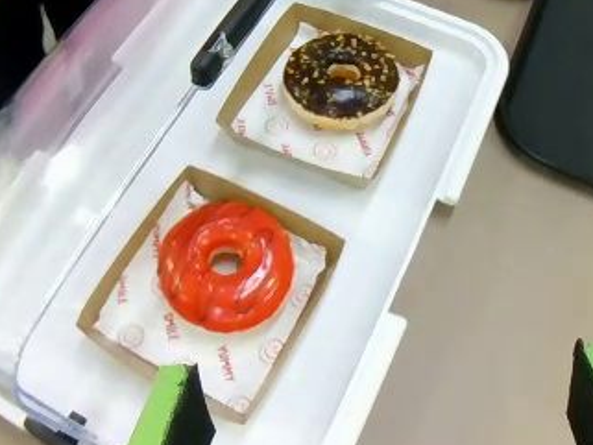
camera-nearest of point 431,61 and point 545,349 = Point 545,349.
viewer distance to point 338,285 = 471 mm.
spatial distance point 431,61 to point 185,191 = 230 mm.
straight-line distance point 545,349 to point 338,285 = 158 mm.
